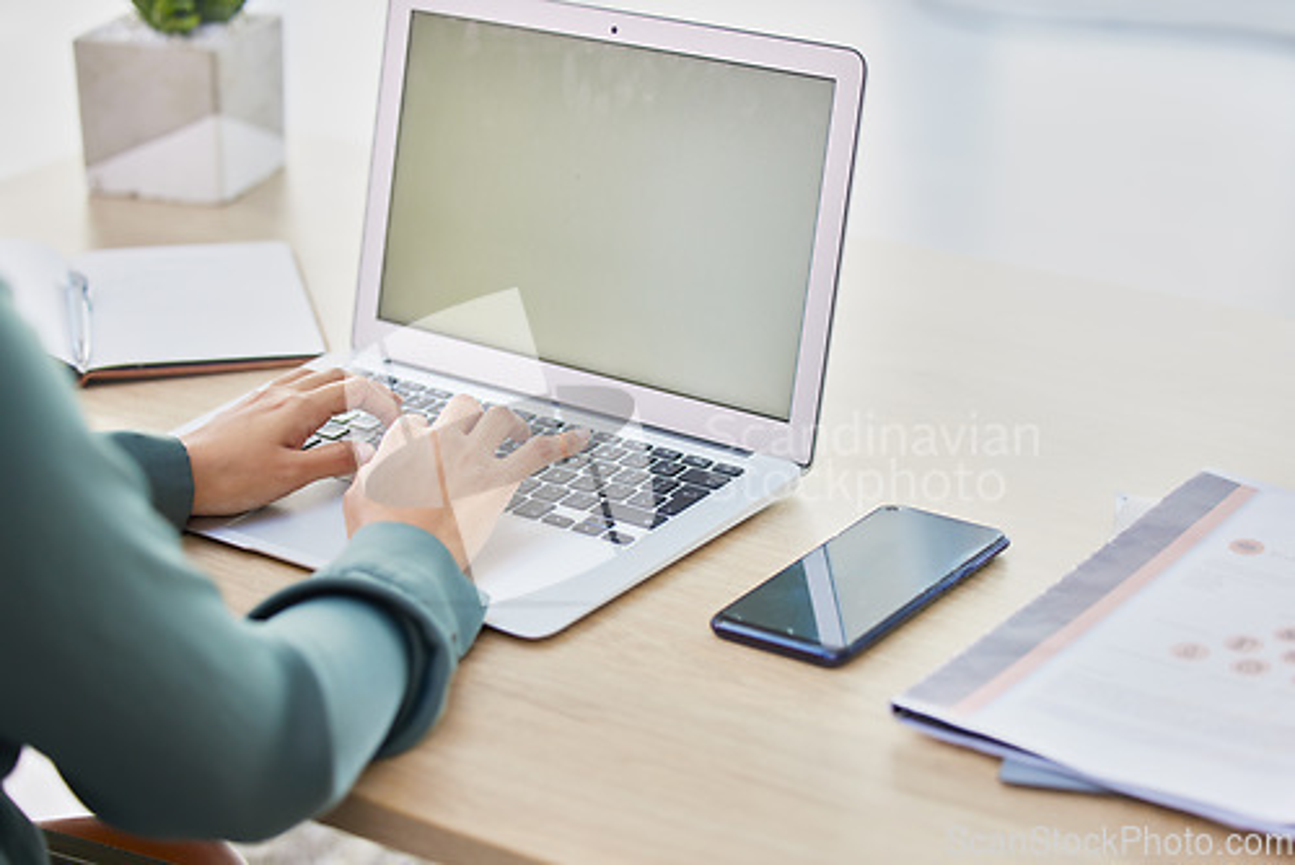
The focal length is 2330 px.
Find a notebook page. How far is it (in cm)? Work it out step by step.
Pixel: (198, 304)
Opposite edges: (91, 304), (309, 306)
Apparent size = √((309 - 91)² + (306 - 304)²) = 218 px
Real size ≈ 14.8 cm
Depth = focal length · real size / apparent size = 2330 · 14.8 / 218 = 158.2 cm
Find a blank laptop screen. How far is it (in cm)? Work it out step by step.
Pixel: (612, 205)
Opposite edges: (400, 128), (804, 278)
Apparent size = √((804 - 400)² + (278 - 128)²) = 431 px
Real size ≈ 26.0 cm
Depth = focal length · real size / apparent size = 2330 · 26.0 / 431 = 140.6 cm
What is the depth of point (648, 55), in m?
1.388
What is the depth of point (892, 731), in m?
1.146
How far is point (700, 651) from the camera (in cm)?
120.2
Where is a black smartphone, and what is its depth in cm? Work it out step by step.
Pixel: (858, 584)
Opposite edges: (726, 638), (995, 529)
Apparent size = √((995 - 726)² + (638 - 529)²) = 290 px
Real size ≈ 15.5 cm
Depth = focal length · real size / apparent size = 2330 · 15.5 / 290 = 124.5 cm
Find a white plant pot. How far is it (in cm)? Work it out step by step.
Pixel: (180, 107)
Opposite edges: (81, 117), (281, 97)
Apparent size = √((281 - 81)² + (117 - 97)²) = 201 px
Real size ≈ 15.4 cm
Depth = focal length · real size / apparent size = 2330 · 15.4 / 201 = 178.5 cm
